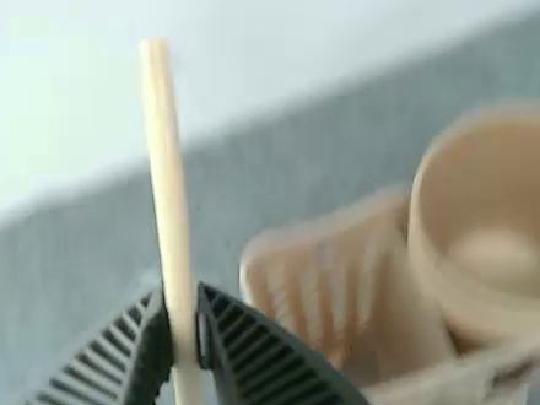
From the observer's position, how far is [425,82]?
1.598ft

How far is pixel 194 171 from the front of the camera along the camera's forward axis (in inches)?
18.58

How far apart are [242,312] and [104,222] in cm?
37.5

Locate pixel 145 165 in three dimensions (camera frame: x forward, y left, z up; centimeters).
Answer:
(49.1, 11.2, 3.4)

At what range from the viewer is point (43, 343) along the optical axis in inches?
16.23

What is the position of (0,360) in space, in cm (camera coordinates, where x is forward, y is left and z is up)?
(40.9, 20.7, -12.1)

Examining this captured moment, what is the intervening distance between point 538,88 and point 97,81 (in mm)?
347

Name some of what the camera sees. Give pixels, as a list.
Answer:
- single wooden chopstick (162, 165)

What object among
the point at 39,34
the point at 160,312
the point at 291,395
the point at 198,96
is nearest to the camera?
the point at 291,395

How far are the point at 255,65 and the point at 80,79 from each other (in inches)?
5.43

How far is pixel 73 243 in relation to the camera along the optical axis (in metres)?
0.459

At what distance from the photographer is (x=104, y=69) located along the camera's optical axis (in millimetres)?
399

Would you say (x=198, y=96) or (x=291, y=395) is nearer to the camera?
(x=291, y=395)

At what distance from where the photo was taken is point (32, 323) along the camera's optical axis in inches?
16.69

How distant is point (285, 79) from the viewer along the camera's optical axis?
1.551 ft

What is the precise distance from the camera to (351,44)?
0.465 metres

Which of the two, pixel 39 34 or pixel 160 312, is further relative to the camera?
pixel 39 34

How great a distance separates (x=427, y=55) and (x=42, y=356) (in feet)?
1.331
